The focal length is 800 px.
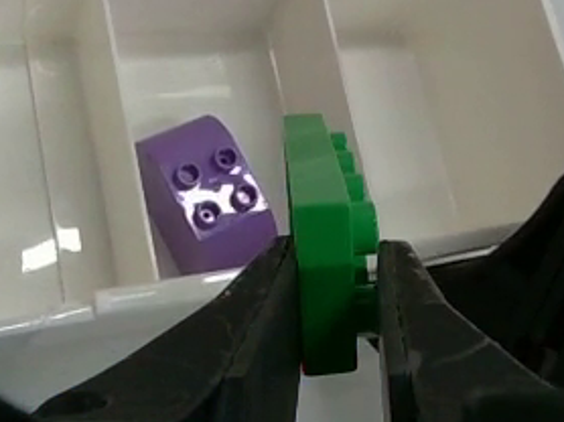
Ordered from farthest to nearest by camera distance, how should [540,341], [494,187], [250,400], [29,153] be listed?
[494,187]
[29,153]
[540,341]
[250,400]

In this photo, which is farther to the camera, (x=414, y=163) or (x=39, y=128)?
(x=414, y=163)

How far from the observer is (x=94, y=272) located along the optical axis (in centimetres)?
32.2

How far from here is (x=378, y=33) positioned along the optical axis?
1.304ft

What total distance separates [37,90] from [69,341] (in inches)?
4.02

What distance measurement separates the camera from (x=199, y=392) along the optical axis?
0.081 metres

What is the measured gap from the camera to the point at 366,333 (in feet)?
0.441

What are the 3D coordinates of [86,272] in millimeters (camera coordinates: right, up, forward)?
(-75, -23, 321)

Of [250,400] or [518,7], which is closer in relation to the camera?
[250,400]

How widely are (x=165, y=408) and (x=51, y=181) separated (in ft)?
0.864

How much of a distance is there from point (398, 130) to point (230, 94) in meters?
0.085

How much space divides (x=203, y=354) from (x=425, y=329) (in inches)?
1.05

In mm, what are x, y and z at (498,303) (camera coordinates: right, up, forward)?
(66, -28, 238)

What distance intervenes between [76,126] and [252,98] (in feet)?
0.255

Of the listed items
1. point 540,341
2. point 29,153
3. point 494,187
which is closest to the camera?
point 540,341

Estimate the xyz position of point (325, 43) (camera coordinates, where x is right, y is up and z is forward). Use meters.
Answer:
(0.018, 0.067, 0.315)

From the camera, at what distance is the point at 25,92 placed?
0.333 m

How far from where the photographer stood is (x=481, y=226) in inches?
14.71

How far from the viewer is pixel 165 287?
0.770ft

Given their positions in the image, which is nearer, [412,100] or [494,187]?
[494,187]

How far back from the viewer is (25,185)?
1.058ft

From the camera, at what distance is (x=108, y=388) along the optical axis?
83 millimetres
